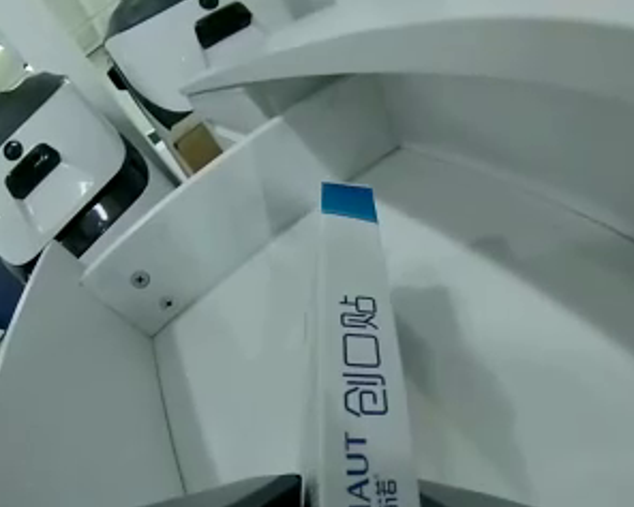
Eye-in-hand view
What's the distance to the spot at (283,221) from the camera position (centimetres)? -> Roughly 28 centimetres.
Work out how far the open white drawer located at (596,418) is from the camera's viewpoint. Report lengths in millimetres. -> Looks like 94 millimetres.
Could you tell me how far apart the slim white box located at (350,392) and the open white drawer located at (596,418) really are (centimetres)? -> Close to 11 centimetres.
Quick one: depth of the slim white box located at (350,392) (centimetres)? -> I'd say 9 centimetres.
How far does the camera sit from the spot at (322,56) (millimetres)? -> It's 127 millimetres away.
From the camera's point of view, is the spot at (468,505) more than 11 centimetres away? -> no
